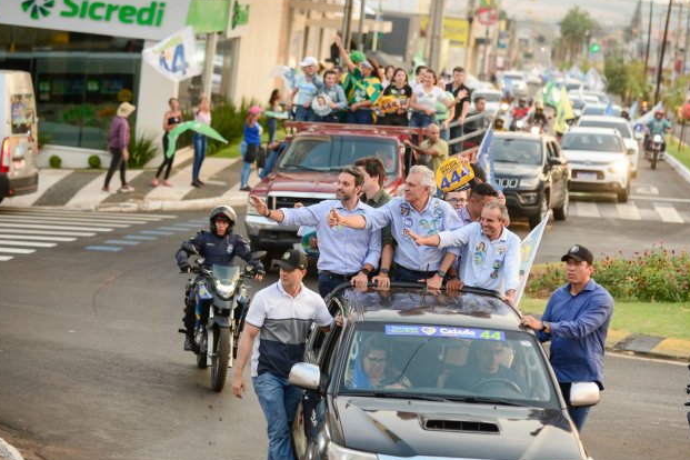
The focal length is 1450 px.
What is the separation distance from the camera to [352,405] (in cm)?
806

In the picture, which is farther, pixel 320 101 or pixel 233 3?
pixel 233 3

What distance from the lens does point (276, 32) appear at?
53256 mm

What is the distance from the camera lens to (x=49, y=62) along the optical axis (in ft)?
114

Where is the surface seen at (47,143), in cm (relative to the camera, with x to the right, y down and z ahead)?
(-708, -205, 3454)

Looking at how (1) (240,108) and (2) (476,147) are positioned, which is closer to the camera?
(2) (476,147)

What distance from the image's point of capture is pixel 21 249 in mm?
21664

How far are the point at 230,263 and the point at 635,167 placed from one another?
1246 inches

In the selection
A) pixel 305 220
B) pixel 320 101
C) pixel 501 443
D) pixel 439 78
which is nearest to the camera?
pixel 501 443

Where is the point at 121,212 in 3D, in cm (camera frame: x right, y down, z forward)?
(-440, -34, 2859)

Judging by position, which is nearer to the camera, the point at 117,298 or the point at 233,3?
the point at 117,298

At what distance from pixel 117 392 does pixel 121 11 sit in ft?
73.0

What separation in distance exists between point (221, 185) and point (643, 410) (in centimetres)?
2022

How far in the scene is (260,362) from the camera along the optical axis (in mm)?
9293

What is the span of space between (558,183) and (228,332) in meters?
17.4

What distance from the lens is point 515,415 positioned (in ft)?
26.5

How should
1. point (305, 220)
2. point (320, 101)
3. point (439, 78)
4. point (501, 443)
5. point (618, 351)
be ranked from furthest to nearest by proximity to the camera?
point (439, 78) > point (320, 101) > point (618, 351) > point (305, 220) > point (501, 443)

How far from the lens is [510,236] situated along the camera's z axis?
1058 cm

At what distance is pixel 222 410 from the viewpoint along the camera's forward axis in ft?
40.3

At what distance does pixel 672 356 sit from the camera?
1597 cm

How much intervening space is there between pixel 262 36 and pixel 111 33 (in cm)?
1693

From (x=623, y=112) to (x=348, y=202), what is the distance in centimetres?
5275

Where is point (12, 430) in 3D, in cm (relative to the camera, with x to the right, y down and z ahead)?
(-257, 155, 1126)
